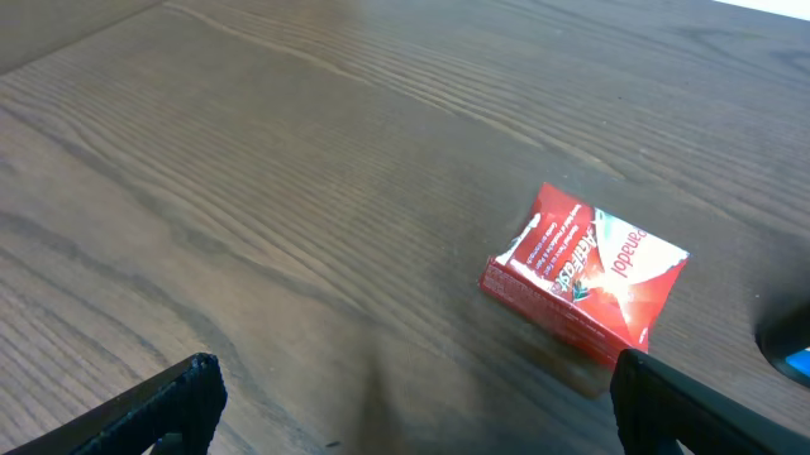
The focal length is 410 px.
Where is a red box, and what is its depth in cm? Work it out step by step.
Location: (586, 271)
Edge pixels: (513, 242), (658, 314)
Span in pixels = √((658 - 513)² + (314 - 242)²) = 162 px
Real span ≈ 7.5 cm
Depth = focal length · real span / span in pixels = 410 · 7.5 / 162 = 19.0 cm
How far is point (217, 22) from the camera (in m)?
0.43
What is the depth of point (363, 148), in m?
0.31
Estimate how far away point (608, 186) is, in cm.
28.5
